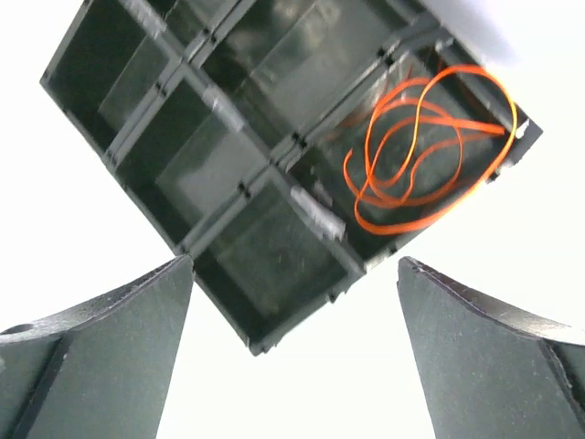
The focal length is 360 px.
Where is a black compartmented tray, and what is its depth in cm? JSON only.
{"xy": [267, 265], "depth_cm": 39.5}
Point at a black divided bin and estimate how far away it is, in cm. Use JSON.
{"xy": [224, 110], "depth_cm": 30.3}
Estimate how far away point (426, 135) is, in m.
0.332
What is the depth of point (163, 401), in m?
0.118
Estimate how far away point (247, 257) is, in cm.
40.2
